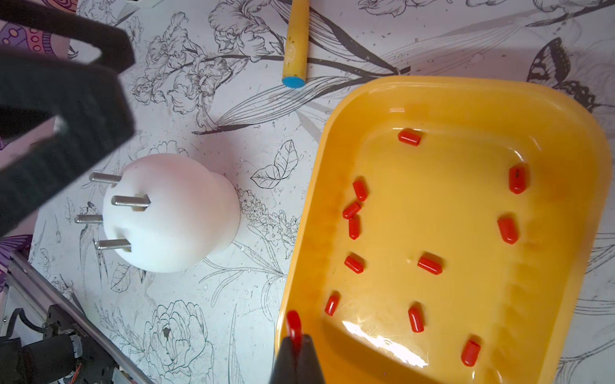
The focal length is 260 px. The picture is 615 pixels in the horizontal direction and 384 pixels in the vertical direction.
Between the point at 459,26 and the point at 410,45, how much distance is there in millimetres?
40

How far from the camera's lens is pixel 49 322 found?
17.76 inches

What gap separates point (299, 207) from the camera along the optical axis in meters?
0.287

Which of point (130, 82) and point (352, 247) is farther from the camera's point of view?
point (130, 82)

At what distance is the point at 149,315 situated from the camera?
0.367m

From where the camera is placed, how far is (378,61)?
0.877ft

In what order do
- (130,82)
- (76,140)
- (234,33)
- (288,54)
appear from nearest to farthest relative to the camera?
(76,140) → (288,54) → (234,33) → (130,82)

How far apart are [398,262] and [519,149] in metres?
0.124

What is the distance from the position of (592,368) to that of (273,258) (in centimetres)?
26.2

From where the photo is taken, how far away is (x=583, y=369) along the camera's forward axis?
0.192m

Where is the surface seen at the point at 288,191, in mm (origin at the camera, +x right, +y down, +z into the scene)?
(-22, 0, 294)

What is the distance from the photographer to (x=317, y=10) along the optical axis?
0.979 feet

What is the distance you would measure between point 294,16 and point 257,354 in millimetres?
346

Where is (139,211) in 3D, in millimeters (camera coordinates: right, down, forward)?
(-149, 16, 226)

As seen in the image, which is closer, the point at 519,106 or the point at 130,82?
the point at 519,106

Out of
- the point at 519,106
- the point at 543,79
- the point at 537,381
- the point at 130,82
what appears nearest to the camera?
the point at 537,381

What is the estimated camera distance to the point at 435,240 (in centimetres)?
23.0

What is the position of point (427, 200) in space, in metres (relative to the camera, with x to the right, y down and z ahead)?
(0.104, 0.007, 0.236)

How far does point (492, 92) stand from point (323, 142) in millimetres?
112

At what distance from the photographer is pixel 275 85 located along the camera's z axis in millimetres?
312

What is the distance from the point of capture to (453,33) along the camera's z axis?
0.799ft

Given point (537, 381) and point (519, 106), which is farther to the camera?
point (519, 106)

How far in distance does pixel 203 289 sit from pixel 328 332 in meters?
0.172
